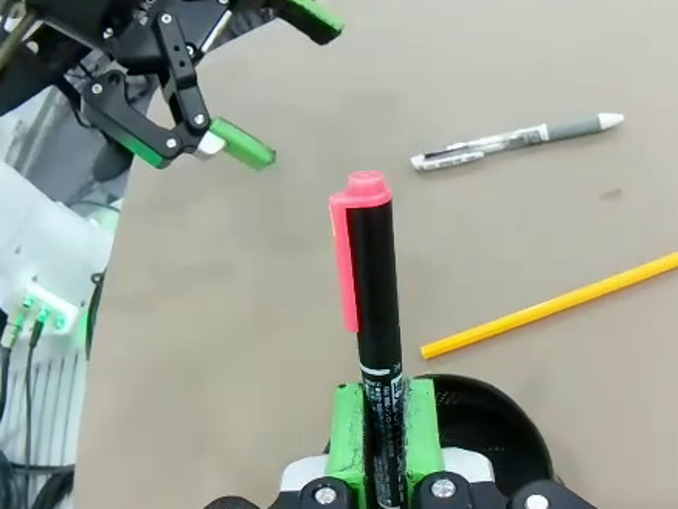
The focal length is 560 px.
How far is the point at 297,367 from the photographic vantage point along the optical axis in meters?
0.34

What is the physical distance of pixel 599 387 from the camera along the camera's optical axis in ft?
0.82

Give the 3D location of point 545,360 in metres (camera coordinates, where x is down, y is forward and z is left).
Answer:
(0.054, 0.270, -0.105)

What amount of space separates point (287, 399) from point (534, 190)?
0.20 meters

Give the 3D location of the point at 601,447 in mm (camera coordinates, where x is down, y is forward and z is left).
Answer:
(90, 234, -123)

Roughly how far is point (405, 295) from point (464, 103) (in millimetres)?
160

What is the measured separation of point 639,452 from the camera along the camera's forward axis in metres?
0.22

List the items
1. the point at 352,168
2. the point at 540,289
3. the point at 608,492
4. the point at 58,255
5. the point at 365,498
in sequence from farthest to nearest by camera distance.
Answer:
the point at 58,255 → the point at 352,168 → the point at 540,289 → the point at 608,492 → the point at 365,498

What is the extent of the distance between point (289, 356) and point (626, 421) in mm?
199

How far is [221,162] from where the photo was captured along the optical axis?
1.599ft

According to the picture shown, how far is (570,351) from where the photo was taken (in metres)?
0.27

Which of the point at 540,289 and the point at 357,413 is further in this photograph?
the point at 540,289

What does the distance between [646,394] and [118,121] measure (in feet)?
0.94

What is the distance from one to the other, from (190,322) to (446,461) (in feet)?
1.04

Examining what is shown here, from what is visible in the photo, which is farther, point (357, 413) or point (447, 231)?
point (447, 231)

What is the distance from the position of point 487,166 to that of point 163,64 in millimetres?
209

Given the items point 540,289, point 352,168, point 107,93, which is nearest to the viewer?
point 107,93

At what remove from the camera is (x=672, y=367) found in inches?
9.32

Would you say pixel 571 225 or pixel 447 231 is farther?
pixel 447 231

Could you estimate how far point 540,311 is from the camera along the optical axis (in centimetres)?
28.0

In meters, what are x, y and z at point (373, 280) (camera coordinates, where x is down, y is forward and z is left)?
(0.005, 0.112, -0.007)

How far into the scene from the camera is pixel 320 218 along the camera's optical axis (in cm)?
39.4

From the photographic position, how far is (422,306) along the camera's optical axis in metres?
0.32
